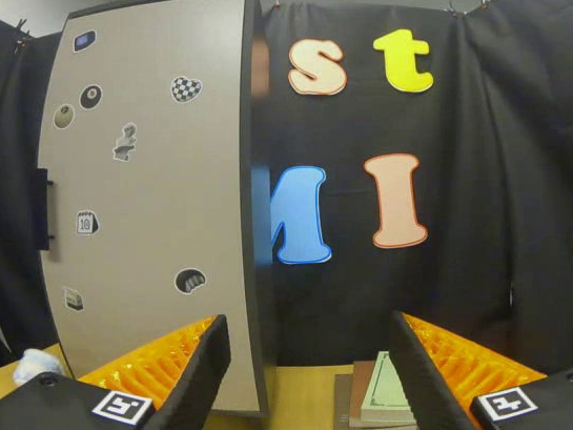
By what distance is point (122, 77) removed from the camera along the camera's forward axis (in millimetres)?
496

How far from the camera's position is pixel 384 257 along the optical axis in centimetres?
94.1

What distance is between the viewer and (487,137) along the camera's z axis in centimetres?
87.2

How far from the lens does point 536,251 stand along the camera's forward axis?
0.721 m

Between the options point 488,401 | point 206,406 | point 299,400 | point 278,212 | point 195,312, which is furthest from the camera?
point 278,212

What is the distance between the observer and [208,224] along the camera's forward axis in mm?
495

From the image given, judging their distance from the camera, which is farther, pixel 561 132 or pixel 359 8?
pixel 359 8

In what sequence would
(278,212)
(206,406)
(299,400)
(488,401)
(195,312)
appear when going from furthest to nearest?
(278,212) → (299,400) → (195,312) → (206,406) → (488,401)

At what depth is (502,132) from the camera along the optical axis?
821 mm

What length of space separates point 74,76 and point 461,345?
70.5cm

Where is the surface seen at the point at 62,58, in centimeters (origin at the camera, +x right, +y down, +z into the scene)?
(-46.0, -33.5, 49.7)

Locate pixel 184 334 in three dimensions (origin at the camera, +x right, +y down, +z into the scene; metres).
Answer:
(-0.044, 0.059, 0.132)

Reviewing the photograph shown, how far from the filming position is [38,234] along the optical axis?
0.468 meters

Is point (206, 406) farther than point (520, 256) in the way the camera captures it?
No

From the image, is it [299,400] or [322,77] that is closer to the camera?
[299,400]

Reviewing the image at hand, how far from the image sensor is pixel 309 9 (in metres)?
1.030

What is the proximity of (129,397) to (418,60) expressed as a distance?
1.210m

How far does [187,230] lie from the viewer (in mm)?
497

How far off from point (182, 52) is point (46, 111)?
306mm

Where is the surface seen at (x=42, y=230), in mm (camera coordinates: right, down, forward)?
(-423, 45, 474)

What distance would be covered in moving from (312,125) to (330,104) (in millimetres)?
98

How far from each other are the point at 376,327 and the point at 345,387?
310mm

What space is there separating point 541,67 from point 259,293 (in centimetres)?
100.2
